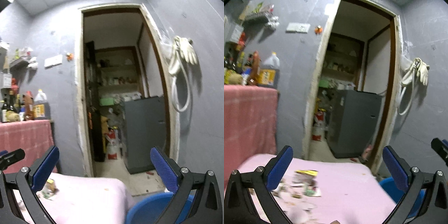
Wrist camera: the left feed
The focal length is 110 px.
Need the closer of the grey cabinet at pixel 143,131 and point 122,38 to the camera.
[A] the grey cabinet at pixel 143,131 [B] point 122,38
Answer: [A]
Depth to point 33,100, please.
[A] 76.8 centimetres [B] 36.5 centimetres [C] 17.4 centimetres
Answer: [A]
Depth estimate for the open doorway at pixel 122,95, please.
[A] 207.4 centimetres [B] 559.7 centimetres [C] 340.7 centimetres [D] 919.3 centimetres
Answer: [A]
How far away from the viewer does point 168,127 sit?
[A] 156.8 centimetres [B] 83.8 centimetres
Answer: [B]
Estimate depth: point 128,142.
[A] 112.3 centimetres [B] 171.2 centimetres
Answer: [A]
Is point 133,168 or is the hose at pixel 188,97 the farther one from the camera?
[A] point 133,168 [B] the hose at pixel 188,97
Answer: [A]
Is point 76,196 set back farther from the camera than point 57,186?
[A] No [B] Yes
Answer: [A]
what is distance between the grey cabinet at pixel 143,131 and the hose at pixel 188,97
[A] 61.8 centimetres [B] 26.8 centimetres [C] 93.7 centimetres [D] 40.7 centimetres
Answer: [A]
